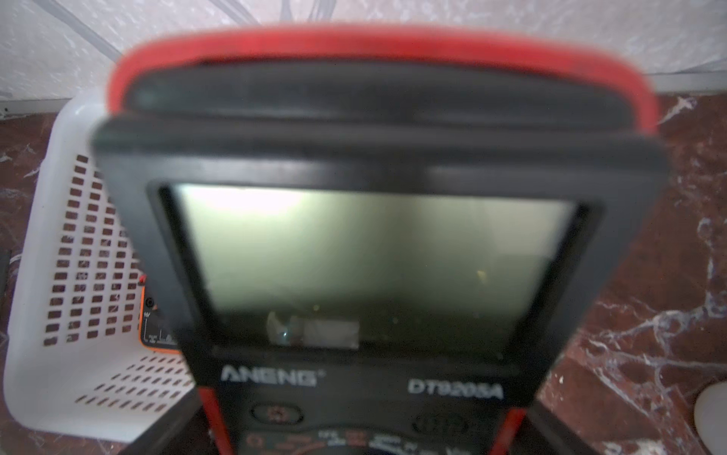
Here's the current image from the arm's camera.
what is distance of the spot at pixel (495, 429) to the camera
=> 6.2 cm.
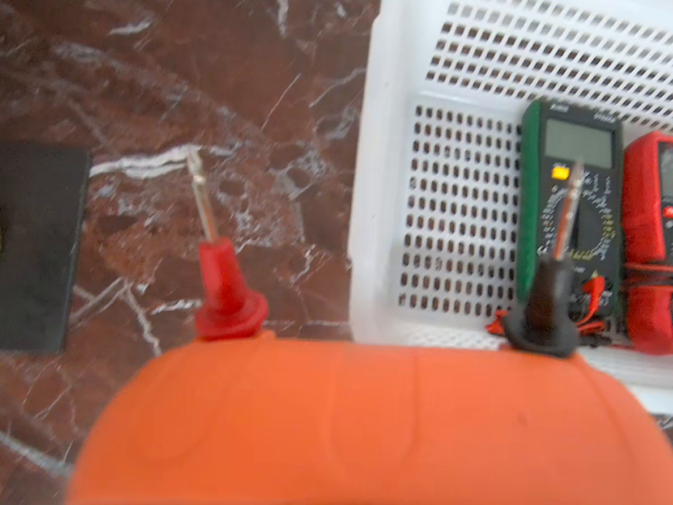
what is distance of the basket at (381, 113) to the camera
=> 22.9 cm.
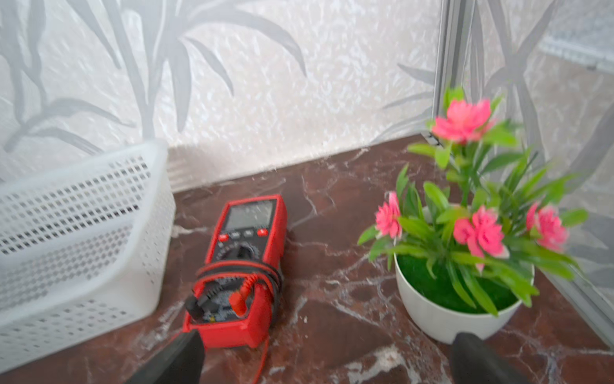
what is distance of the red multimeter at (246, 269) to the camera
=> 26.3 cm.
